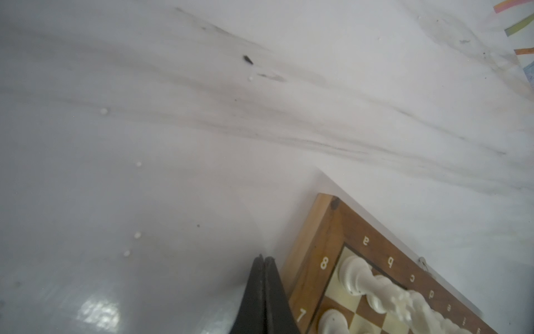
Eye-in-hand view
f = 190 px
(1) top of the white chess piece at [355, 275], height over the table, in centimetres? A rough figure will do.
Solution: 3 cm
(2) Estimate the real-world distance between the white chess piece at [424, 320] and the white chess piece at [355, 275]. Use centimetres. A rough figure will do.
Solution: 5 cm
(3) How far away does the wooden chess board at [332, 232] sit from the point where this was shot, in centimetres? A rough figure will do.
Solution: 10 cm
